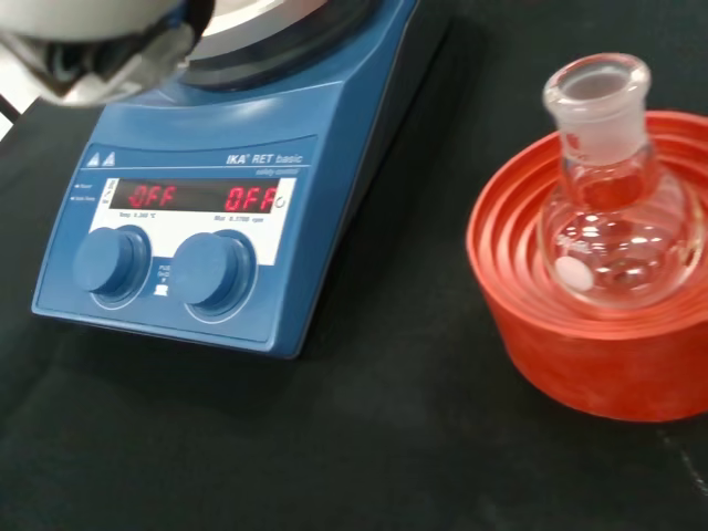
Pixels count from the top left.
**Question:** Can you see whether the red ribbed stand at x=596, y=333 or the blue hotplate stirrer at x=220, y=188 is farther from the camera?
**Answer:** The blue hotplate stirrer

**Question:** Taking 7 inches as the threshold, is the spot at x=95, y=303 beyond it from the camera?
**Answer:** Yep

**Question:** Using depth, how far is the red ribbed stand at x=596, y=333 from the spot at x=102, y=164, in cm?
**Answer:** ~26.8 centimetres

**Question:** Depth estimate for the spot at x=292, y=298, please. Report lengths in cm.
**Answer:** ~27.2 centimetres

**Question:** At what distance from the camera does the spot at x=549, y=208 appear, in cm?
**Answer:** ~21.9 centimetres

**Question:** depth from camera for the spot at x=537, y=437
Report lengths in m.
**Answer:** ~0.228 metres

